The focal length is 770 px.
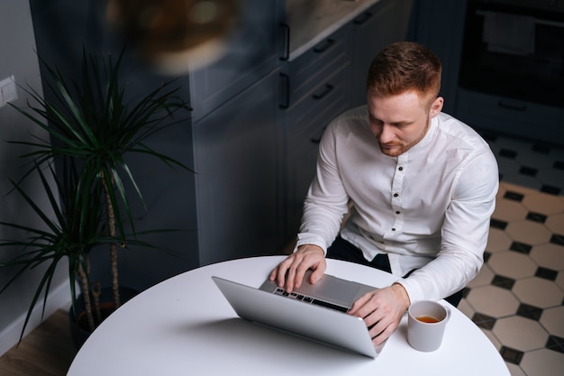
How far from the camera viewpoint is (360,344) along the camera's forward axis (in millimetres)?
1672

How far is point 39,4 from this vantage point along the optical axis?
105 inches

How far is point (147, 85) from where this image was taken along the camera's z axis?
2.62 meters

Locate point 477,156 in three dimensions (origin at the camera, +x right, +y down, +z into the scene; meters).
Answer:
(0.56, -0.09, 2.19)

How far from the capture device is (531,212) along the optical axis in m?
3.85

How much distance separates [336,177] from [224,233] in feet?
2.43

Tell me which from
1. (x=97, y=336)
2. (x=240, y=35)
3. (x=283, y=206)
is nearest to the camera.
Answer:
(x=97, y=336)

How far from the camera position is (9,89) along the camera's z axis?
8.76 ft

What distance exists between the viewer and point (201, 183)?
2.75 m

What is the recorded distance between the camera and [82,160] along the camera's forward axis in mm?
2883

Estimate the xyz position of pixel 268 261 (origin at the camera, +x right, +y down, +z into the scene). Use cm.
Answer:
(-4, 20, 209)

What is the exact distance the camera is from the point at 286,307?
1.62 meters

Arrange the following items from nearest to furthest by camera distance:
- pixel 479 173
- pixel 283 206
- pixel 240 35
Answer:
1. pixel 479 173
2. pixel 240 35
3. pixel 283 206

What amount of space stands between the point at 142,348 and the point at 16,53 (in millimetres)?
1365

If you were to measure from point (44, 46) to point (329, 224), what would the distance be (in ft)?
4.04

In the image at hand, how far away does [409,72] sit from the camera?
2.04 m

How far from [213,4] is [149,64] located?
0.30 meters

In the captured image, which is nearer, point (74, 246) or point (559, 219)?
point (74, 246)

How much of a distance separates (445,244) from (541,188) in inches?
79.7

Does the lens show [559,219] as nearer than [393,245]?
No

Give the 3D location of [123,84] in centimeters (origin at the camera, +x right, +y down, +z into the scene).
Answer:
(-54, -35, 263)

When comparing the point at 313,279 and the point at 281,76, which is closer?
the point at 313,279

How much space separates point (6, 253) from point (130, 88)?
0.82 metres
